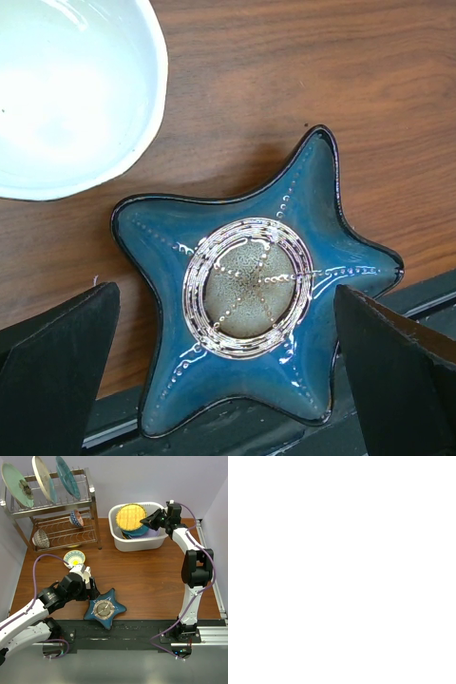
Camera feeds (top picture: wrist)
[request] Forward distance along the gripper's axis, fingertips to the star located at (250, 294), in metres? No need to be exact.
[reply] 0.06
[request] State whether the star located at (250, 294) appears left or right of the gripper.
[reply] right
